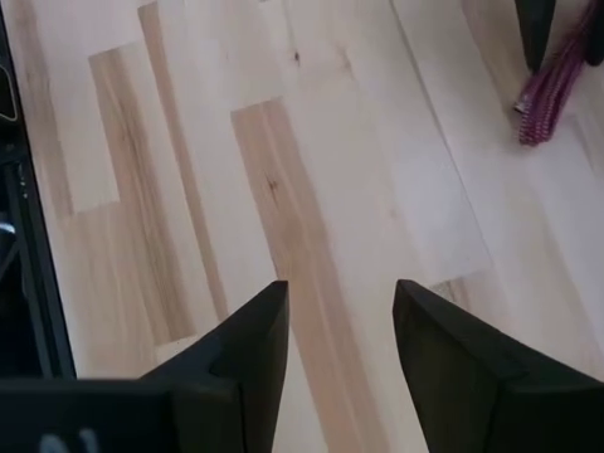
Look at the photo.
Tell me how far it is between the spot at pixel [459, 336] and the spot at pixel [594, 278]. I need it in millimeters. 238 mm.
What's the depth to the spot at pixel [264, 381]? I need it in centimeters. 7.6 cm.
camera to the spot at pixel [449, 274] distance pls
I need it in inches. 10.1 in.
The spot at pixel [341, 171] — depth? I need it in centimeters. 26.8 cm.
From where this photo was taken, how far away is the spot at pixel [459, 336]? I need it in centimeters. 7.3 cm.
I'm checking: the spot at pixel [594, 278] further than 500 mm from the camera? No.
